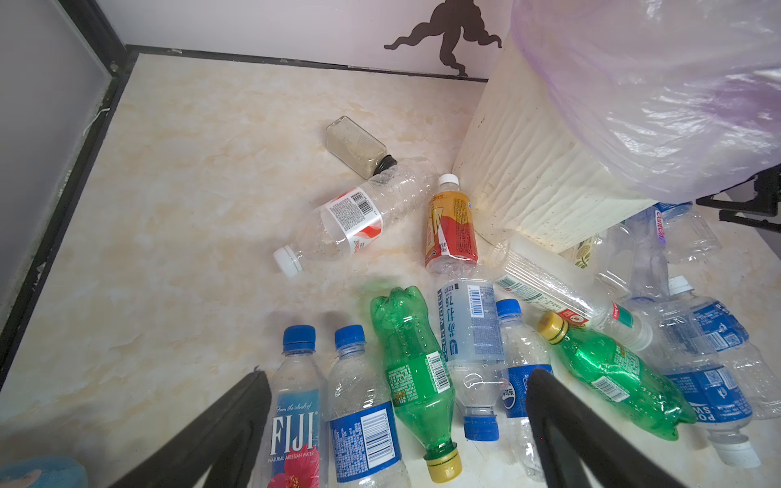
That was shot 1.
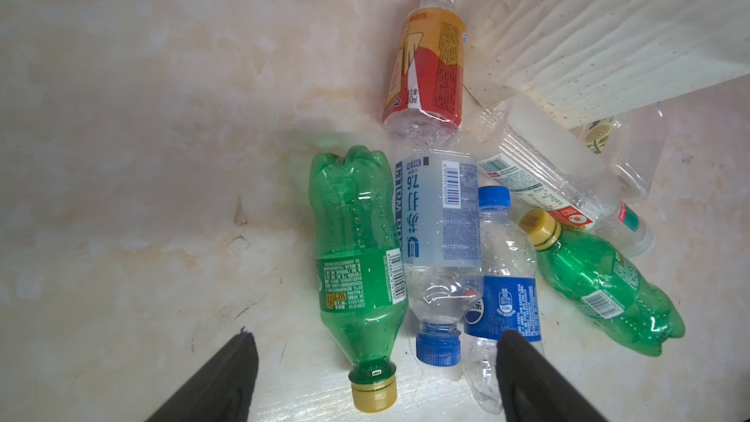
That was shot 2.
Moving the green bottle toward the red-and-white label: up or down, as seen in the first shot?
Up
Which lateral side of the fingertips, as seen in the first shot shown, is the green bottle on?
Right
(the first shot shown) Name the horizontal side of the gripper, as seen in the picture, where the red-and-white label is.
Left
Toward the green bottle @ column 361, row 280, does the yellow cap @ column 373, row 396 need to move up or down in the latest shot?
Up
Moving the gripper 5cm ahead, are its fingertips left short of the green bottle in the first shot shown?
Yes
